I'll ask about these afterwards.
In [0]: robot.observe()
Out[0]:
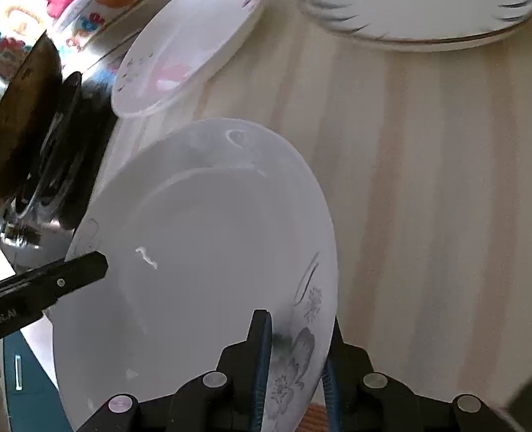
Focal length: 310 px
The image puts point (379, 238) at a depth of 5.7 inches.
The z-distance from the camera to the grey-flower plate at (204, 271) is 6.1 inches.
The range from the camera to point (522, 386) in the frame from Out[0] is 3.4 inches.
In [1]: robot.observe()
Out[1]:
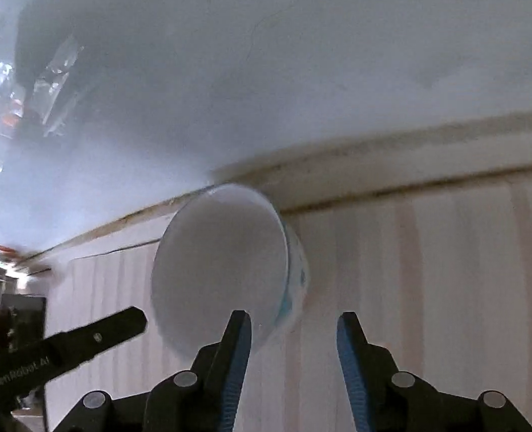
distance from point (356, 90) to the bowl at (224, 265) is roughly 5.3 inches
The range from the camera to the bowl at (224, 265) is 8.0 inches.
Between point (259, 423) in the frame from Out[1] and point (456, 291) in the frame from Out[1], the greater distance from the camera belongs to point (259, 423) in the frame from Out[1].
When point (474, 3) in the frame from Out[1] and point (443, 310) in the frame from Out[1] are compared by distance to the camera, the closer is point (474, 3) in the frame from Out[1].
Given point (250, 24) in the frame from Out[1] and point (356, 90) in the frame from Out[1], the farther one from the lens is point (356, 90) in the frame from Out[1].
